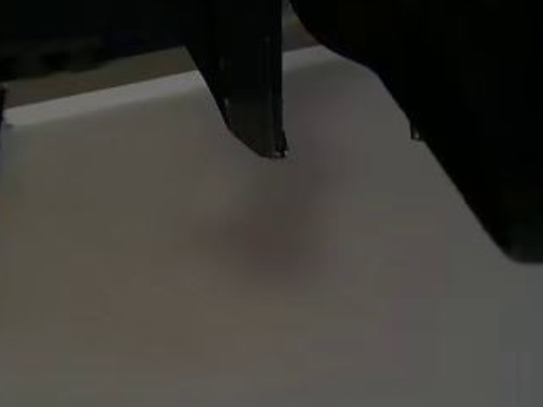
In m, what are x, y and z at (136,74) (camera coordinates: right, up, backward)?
(-0.134, 0.128, -0.668)

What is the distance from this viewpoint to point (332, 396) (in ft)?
0.987

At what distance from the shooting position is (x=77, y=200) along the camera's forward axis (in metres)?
0.486

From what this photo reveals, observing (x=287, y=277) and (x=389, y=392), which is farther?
(x=287, y=277)

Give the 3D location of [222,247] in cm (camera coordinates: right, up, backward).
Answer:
(-3.0, -2.8, -41.4)

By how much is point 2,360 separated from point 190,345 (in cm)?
10.0

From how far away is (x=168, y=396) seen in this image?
0.312 metres

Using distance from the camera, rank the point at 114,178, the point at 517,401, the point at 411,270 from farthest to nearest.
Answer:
1. the point at 114,178
2. the point at 411,270
3. the point at 517,401

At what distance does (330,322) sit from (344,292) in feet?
0.081

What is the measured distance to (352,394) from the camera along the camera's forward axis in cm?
30.1

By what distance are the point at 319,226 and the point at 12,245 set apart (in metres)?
0.205

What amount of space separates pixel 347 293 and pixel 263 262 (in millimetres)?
59

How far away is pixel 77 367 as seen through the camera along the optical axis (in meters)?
0.337

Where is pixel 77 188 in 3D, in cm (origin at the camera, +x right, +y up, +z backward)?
(-14.5, 1.1, -50.1)

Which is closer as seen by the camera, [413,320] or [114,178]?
[413,320]

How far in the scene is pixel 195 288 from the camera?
38.1 centimetres

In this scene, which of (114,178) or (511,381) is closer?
(511,381)

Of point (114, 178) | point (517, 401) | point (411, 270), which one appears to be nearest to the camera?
point (517, 401)

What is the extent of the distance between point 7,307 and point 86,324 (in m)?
0.056

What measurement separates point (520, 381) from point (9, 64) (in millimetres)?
577

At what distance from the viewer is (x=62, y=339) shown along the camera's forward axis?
357mm

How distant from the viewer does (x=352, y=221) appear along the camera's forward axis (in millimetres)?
422

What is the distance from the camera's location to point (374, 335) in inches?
13.09
